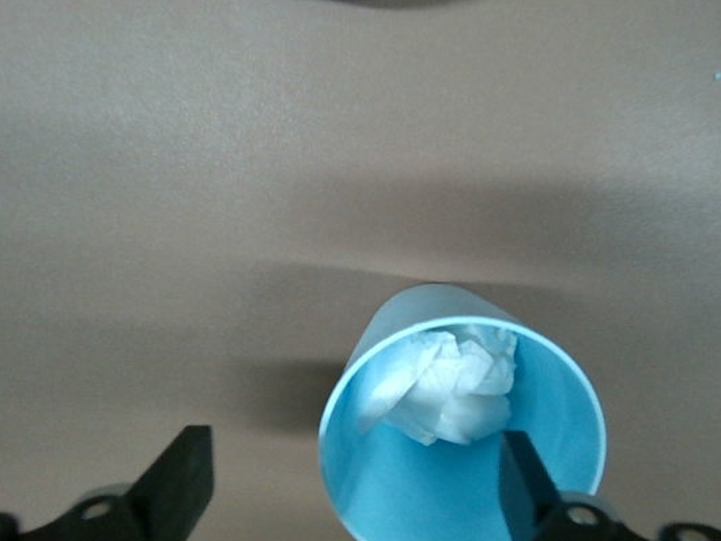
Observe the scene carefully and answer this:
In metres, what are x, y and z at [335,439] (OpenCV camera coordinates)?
(-0.007, 0.050, 0.156)

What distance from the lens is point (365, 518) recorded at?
155 mm

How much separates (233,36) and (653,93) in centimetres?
16.4

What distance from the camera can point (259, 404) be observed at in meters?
0.232

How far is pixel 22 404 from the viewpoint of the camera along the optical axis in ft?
0.774

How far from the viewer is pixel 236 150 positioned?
0.686 feet

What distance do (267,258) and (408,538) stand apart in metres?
0.117

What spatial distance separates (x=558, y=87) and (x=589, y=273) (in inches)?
3.01

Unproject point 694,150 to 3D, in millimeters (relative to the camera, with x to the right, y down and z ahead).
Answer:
(134, -48, 202)

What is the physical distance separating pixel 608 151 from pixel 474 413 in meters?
0.116

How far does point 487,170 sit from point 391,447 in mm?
113

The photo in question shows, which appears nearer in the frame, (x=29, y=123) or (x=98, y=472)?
(x=29, y=123)

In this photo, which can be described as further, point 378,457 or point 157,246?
point 157,246

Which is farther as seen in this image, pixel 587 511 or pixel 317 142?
pixel 317 142

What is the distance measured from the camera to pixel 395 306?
198 mm

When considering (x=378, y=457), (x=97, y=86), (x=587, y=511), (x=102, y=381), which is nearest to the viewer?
(x=587, y=511)

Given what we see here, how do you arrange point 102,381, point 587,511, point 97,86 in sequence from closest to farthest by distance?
point 587,511, point 97,86, point 102,381

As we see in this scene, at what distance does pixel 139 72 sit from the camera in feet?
0.671

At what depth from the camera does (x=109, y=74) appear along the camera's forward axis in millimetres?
205

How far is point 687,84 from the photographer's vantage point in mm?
197

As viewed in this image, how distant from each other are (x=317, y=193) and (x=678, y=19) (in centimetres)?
15.4

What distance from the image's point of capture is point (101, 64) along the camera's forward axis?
0.204m

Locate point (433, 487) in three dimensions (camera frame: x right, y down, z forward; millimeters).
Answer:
(25, 75, 181)
